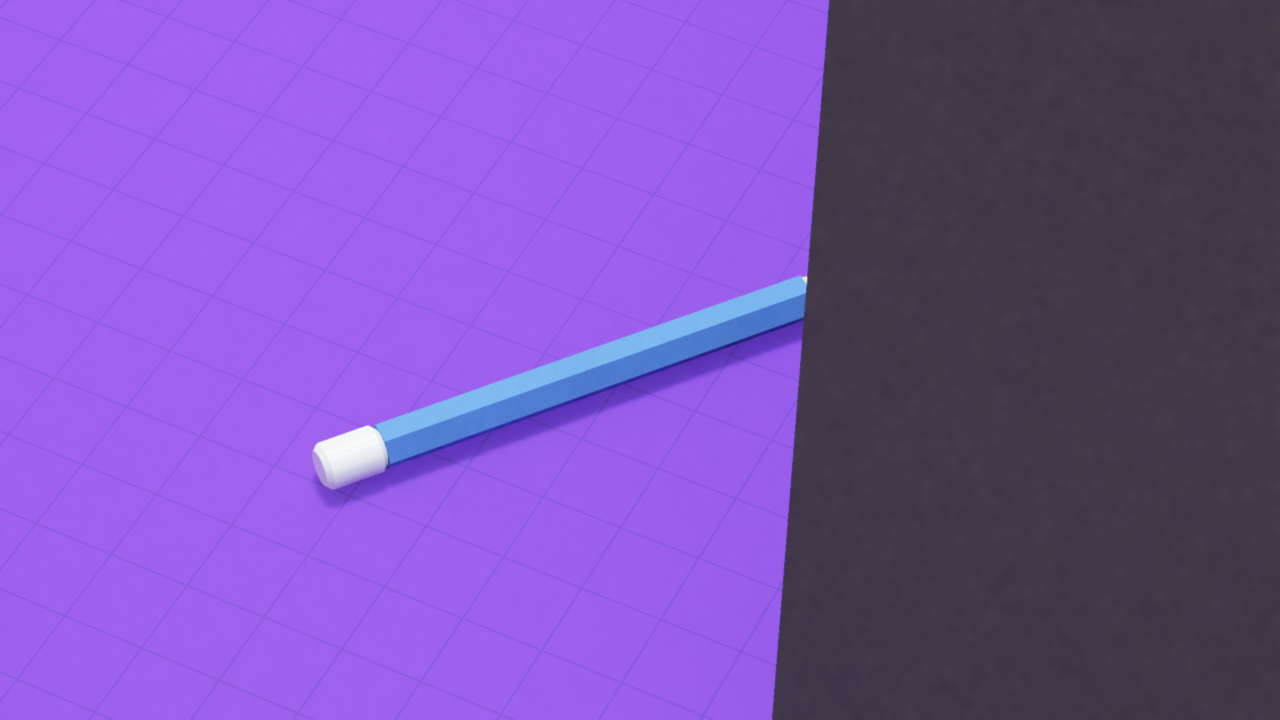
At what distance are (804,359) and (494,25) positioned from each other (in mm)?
222

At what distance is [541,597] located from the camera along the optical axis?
64.5 cm

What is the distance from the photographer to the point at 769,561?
2.137 ft

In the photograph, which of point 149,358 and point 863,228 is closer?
point 863,228

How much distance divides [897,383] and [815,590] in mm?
51

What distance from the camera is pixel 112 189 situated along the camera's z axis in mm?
706

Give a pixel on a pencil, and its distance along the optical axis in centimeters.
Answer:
(557, 384), 66.7 centimeters

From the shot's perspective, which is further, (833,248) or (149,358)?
(149,358)

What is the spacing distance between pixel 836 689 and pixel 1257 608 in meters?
0.077

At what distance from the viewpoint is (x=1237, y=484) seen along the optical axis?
20.12 inches

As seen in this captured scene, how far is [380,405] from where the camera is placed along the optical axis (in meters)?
0.673

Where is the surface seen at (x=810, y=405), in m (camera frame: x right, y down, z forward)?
(0.024, 0.006, 0.536)

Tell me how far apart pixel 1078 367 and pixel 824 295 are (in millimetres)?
36

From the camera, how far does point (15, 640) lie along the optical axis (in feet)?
2.089

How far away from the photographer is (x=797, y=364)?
681 mm

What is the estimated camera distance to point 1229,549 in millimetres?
521

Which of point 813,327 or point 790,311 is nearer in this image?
point 813,327

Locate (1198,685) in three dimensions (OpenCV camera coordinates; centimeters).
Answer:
(7.8, 4.6, 54.3)
